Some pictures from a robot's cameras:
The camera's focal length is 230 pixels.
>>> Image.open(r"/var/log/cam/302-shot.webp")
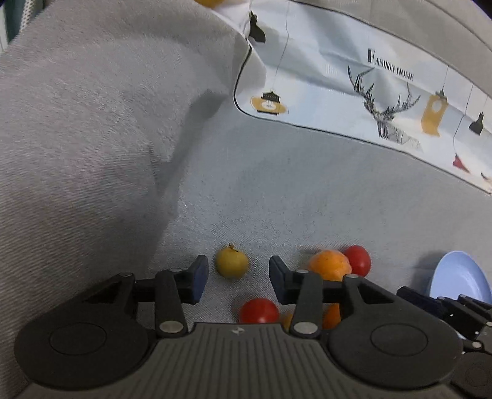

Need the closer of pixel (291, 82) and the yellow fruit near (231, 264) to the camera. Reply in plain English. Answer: It looks like the yellow fruit near (231, 264) is nearer.
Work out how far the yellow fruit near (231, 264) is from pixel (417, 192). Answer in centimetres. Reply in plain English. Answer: Close to 31.5 cm.
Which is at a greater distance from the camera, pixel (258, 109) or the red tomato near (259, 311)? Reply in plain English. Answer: I think pixel (258, 109).
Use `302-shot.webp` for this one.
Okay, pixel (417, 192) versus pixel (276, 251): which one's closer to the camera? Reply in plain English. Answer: The closer one is pixel (276, 251).
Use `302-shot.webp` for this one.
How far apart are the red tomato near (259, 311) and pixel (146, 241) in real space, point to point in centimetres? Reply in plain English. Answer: Around 9.8 cm.
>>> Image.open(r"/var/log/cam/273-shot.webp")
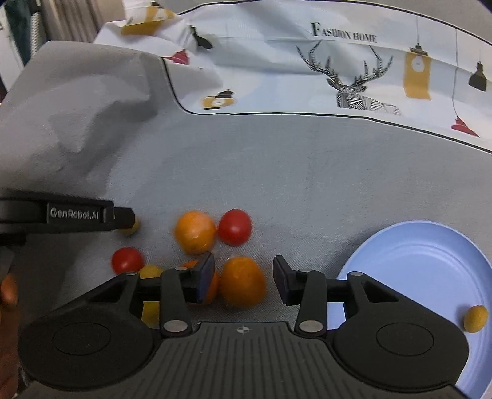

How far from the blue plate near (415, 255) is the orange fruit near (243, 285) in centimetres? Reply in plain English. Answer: approx 16.2 cm
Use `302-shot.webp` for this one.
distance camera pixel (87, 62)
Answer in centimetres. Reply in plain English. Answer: It's about 9.7 cm away.
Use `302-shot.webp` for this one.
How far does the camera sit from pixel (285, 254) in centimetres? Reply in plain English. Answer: Looks like 21.5 cm.
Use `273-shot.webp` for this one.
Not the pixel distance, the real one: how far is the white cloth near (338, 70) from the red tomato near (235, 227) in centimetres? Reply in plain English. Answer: They're about 37.6 cm apart.
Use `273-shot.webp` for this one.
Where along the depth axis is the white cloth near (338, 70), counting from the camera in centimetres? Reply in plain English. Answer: It's roughly 36.2 cm from the lens.
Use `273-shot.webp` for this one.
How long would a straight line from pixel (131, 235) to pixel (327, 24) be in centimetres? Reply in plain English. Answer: Roughly 46.5 cm in a straight line.
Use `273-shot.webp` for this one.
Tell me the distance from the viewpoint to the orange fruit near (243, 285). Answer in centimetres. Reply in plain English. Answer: Roughly 16.1 cm from the viewpoint.
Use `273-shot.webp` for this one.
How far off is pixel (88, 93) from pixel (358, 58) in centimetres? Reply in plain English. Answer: Approximately 45.1 cm.
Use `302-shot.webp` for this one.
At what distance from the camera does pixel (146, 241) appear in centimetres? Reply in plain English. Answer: Roughly 15.6 cm from the viewpoint.
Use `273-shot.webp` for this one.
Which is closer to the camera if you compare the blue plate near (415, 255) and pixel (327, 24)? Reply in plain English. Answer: That would be the blue plate near (415, 255).
